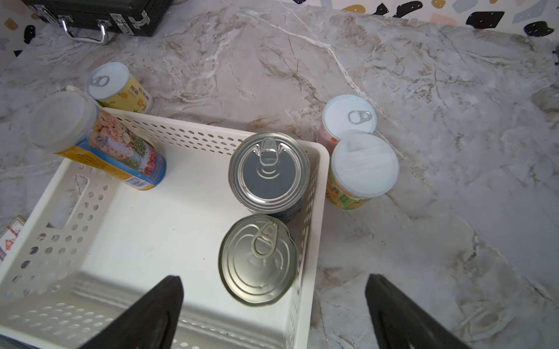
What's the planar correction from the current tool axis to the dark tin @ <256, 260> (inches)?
left by 0.7, down by 2.3
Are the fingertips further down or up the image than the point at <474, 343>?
up
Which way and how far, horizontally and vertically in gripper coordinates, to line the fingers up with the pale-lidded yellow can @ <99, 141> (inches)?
left by 7.7, up by 0.8
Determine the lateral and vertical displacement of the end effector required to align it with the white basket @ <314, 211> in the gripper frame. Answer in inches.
right by 1.6, down by 1.7
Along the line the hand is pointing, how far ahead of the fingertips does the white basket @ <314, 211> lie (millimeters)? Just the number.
113
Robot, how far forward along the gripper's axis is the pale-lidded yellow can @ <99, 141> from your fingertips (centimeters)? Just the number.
14.5
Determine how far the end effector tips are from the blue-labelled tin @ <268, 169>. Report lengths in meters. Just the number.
0.125
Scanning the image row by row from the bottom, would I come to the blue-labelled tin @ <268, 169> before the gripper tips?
no
